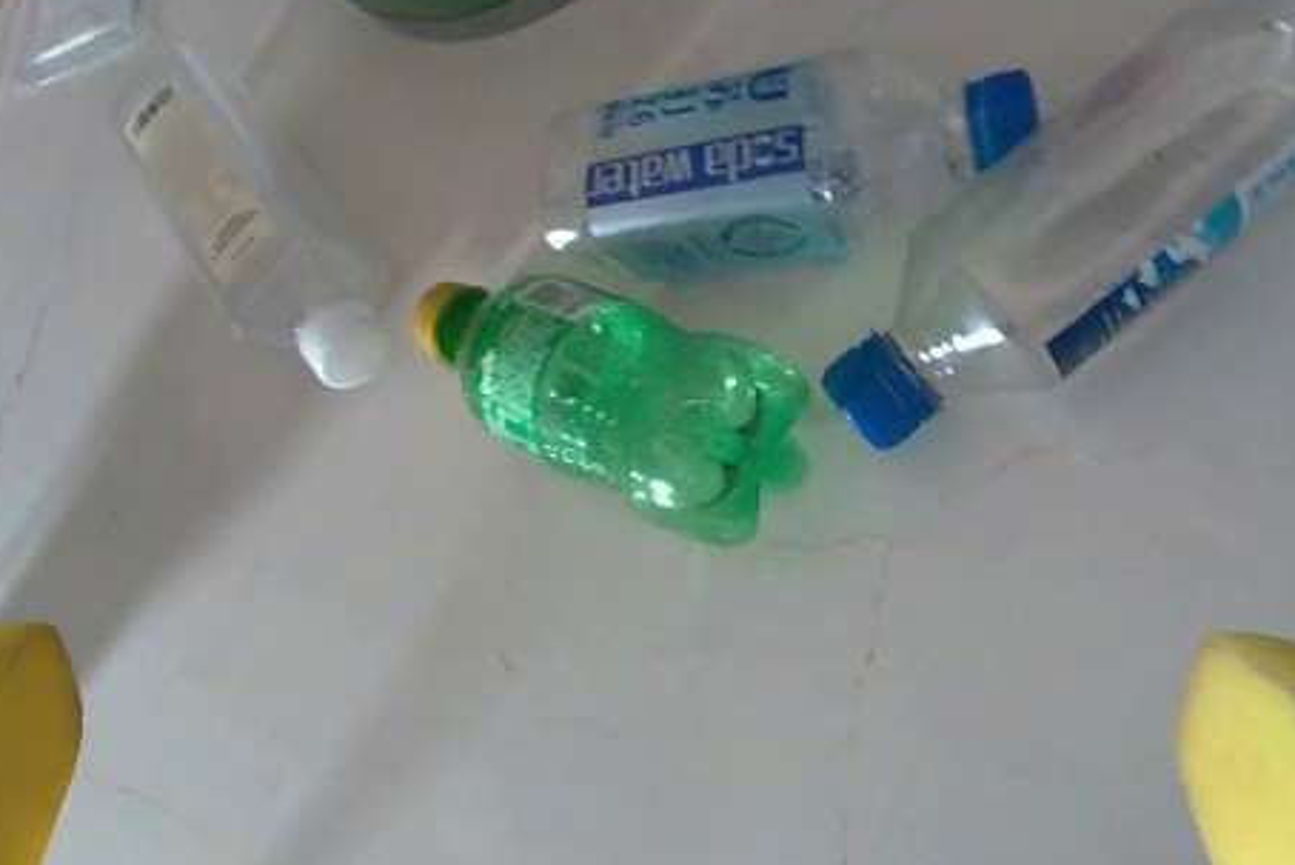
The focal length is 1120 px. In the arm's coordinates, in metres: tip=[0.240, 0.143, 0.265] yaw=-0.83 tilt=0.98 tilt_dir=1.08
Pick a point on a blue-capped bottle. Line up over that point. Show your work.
Blue-capped bottle: pixel (768, 167)
Going straight down, the gripper lands at: (1048, 762)
Offset right in the image: about -0.050 m
Offset up in the image: about 0.168 m
Image right, in the arm's axes = (cos(yaw), sin(yaw)) = (cos(-0.83), sin(-0.83)) = (0.675, -0.738)
Image up, in the arm's axes = (-sin(yaw), cos(yaw)) = (0.738, 0.675)
Move = offset right * image right + offset up * image up = -0.050 * (0.675, -0.738) + 0.168 * (0.738, 0.675) = (0.090, 0.150) m
Target = tip + move = (0.240, 0.143) + (0.090, 0.150) = (0.330, 0.293) m
Distance to move = sqrt(0.090^2 + 0.150^2) = 0.175 m
Lined up before the move (within 0.02 m)? 0.175 >= 0.02, so no
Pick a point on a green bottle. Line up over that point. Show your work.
Green bottle: pixel (648, 409)
Going straight down, the gripper lands at: (1048, 762)
Offset right in the image: about -0.091 m
Offset up in the image: about 0.095 m
Image right, in the arm's axes = (cos(yaw), sin(yaw)) = (cos(-0.83), sin(-0.83)) = (0.675, -0.738)
Image up, in the arm's axes = (-sin(yaw), cos(yaw)) = (0.738, 0.675)
Move = offset right * image right + offset up * image up = -0.091 * (0.675, -0.738) + 0.095 * (0.738, 0.675) = (0.009, 0.131) m
Target = tip + move = (0.240, 0.143) + (0.009, 0.131) = (0.249, 0.274) m
Distance to move = sqrt(0.009^2 + 0.131^2) = 0.131 m
Lined up before the move (within 0.02 m)? 0.131 >= 0.02, so no
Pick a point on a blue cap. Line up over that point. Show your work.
Blue cap: pixel (877, 389)
Going straight down, the gripper lands at: (1048, 762)
Offset right in the image: about -0.028 m
Offset up in the image: about 0.097 m
Image right, in the arm's axes = (cos(yaw), sin(yaw)) = (cos(-0.83), sin(-0.83)) = (0.675, -0.738)
Image up, in the arm's axes = (-sin(yaw), cos(yaw)) = (0.738, 0.675)
Move = offset right * image right + offset up * image up = -0.028 * (0.675, -0.738) + 0.097 * (0.738, 0.675) = (0.053, 0.086) m
Target = tip + move = (0.240, 0.143) + (0.053, 0.086) = (0.293, 0.229) m
Distance to move = sqrt(0.053^2 + 0.086^2) = 0.101 m
Lined up before the move (within 0.02 m)? 0.101 >= 0.02, so no
